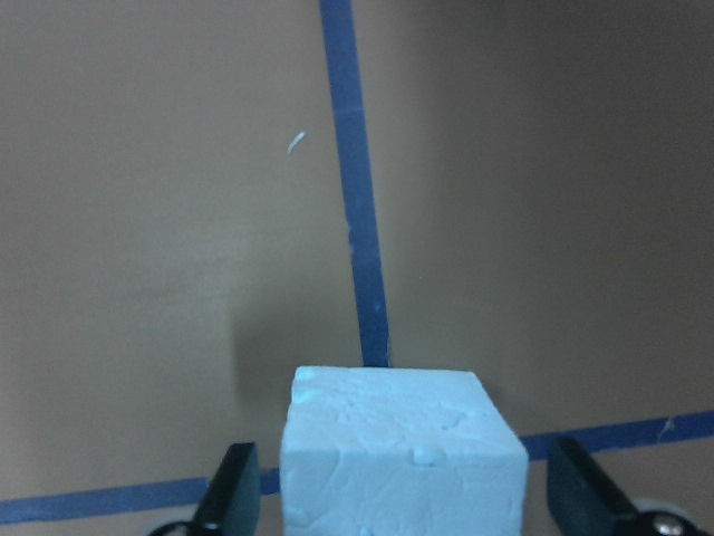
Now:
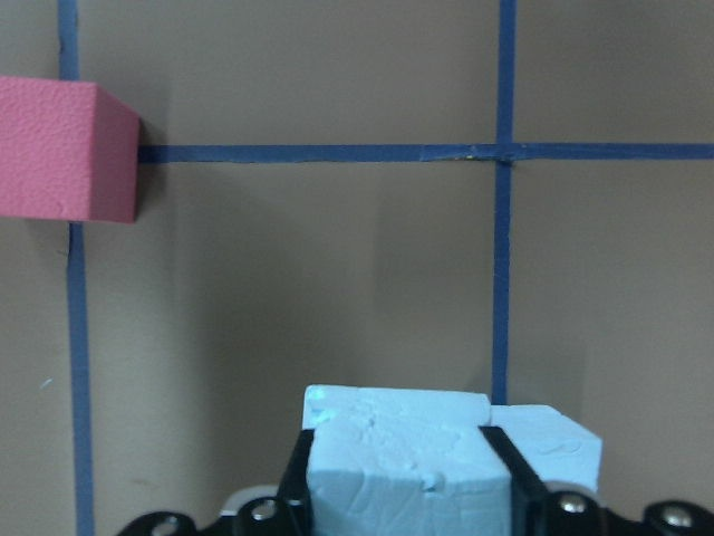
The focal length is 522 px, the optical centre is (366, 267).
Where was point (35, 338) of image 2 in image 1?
[285, 90]
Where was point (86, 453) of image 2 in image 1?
[376, 282]
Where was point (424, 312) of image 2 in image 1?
out of view
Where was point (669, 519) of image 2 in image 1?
on the gripper
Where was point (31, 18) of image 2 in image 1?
out of view
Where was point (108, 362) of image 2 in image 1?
[406, 123]
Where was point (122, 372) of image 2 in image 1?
[429, 139]
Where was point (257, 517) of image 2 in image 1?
on the gripper
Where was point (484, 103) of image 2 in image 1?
out of view
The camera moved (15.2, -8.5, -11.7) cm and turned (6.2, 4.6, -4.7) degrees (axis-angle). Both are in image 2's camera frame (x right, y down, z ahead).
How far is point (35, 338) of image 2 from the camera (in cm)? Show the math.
Same point in image 1: (285, 90)
Lens distortion: small
Without the rotation = (285, 90) rotated by (-6.2, -4.6, 4.7) degrees = (257, 141)
Parallax in x = 257 - 35 = 222 px
Pixels from centre = 257 - 366 = -109 px
Depth = (focal length * move right - pixels from centre * move ahead) / parallax = (522 * 15.2 - (-109) * (-11.7)) / 222 = (7934.4 - 1275.3) / 222 = 6659.1 / 222 = 30.0 cm
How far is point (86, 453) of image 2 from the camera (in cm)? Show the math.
Same point in image 1: (376, 282)
Lens distortion: small
Without the rotation = (376, 282) rotated by (-6.2, -4.6, 4.7) degrees = (330, 338)
Parallax in x = 330 - 86 = 244 px
Pixels from centre = 330 - 366 = -36 px
Depth = (focal length * move right - pixels from centre * move ahead) / parallax = (522 * 15.2 - (-36) * (-11.7)) / 244 = (7934.4 - 421.2) / 244 = 7513.2 / 244 = 30.8 cm
